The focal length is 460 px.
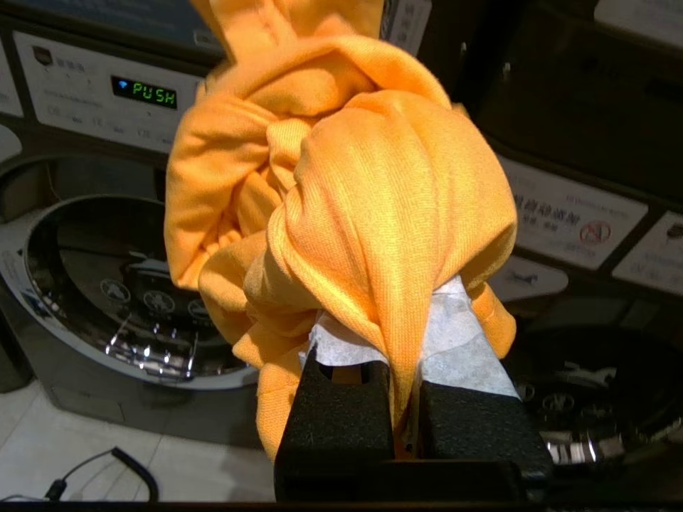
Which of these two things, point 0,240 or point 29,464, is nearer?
point 0,240

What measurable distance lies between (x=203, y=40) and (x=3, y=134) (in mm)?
300

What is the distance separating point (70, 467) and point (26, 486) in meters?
0.09

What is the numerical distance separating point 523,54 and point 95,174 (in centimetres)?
51.8

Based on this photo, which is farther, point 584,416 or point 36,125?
point 584,416

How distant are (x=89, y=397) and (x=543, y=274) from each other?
0.99 meters

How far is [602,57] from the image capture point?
0.41 meters

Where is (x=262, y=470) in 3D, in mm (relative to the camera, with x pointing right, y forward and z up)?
(-194, 1147, -528)

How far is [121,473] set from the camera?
107.7 cm

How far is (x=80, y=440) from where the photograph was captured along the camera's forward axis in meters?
1.10

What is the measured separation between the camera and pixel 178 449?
1.14 metres

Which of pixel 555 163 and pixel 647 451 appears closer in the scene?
pixel 555 163

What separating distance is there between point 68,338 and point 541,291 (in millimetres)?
804

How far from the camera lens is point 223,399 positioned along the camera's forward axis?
986 millimetres

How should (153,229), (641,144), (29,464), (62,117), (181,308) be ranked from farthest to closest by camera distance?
(29,464), (181,308), (153,229), (62,117), (641,144)

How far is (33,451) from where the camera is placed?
1.07m

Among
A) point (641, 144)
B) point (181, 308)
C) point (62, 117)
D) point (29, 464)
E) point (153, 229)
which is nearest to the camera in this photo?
point (641, 144)

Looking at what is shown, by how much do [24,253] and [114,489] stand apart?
24.66 inches

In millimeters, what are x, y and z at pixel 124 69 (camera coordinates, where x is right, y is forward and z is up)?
(-222, 479, 192)

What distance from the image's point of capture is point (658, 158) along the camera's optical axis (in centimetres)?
45.7

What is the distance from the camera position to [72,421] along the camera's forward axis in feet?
3.70

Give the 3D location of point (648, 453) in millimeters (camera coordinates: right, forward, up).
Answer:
(594, 882, -381)

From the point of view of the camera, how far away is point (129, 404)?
1.04 m
